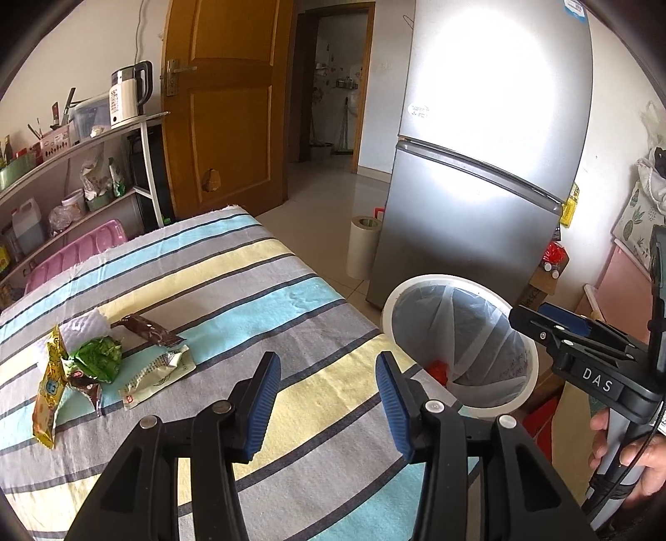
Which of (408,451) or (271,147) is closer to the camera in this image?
(408,451)

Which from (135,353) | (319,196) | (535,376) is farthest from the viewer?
(319,196)

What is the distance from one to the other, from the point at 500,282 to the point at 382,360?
681 mm

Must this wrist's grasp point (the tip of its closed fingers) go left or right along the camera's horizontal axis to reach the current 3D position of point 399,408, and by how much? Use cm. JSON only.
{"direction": "right", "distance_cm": 2.4}

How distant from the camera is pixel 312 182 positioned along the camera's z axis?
2.108 meters

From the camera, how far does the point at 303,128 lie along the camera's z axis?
247.2cm

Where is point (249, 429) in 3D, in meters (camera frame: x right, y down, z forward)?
(-0.025, 0.043, 0.069)

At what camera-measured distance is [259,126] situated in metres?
1.177

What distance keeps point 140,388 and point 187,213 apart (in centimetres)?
117.5

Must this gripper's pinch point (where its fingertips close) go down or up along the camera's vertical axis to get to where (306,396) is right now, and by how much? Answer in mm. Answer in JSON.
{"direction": "down", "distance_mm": 46}

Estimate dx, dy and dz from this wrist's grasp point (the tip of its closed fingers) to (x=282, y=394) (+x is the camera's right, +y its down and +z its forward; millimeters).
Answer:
(-37, 44, 52)

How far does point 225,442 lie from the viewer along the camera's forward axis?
6.2 centimetres

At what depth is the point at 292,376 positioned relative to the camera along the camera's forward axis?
19.6 cm

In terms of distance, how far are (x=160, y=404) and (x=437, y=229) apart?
0.703m

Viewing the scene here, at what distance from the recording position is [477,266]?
2.063 ft

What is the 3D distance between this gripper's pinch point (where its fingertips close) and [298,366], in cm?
8.3

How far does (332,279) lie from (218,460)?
3.456 feet

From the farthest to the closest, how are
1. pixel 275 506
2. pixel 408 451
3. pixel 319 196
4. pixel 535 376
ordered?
pixel 319 196, pixel 535 376, pixel 275 506, pixel 408 451

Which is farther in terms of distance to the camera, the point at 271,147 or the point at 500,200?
the point at 271,147

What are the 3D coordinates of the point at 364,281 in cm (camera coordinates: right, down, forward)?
(15.0, -4.0, 110.3)

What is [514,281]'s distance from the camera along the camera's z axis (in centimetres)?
57.8

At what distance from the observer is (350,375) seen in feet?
0.658

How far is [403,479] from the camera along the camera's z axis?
0.136 metres

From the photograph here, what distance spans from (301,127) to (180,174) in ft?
6.628

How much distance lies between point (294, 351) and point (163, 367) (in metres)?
0.116

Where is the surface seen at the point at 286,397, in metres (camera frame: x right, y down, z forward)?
(-0.034, 0.081, 0.181)
